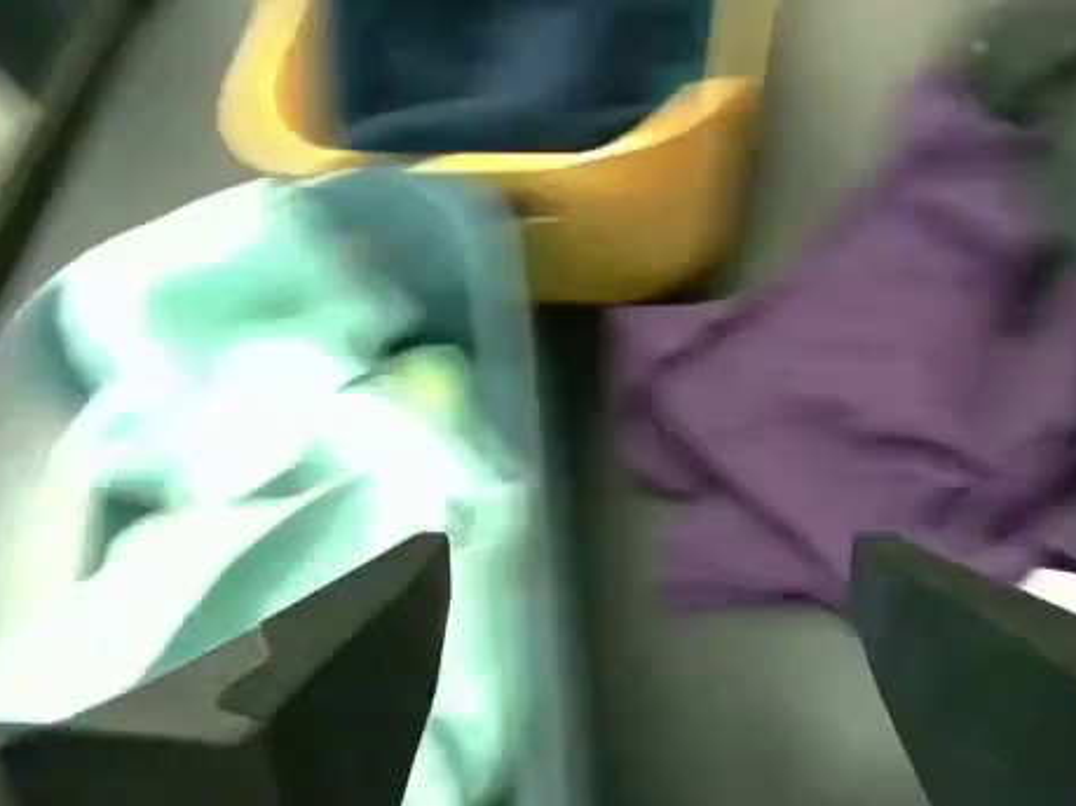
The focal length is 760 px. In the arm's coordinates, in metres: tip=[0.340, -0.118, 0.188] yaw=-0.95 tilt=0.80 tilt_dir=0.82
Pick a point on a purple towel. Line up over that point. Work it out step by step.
Purple towel: at (929, 399)
Going straight down, the gripper lands at: (718, 698)
Error right in the picture: about 0.088 m
Error up in the picture: about 0.102 m
Picture right, in the arm's axes = (cos(yaw), sin(yaw)) = (cos(-0.95), sin(-0.95)) = (0.582, -0.813)
Picture up, in the arm's axes = (-sin(yaw), cos(yaw)) = (0.813, 0.582)
Move = error right * picture right + error up * picture up = 0.088 * (0.582, -0.813) + 0.102 * (0.813, 0.582) = (0.134, -0.012) m
Goal = tip + move = (0.340, -0.118) + (0.134, -0.012) = (0.474, -0.130) m
Length of the move = sqrt(0.134^2 + (-0.012)^2) = 0.135 m
Lined up before moving (within 0.02 m)? 0.135 >= 0.02, so no
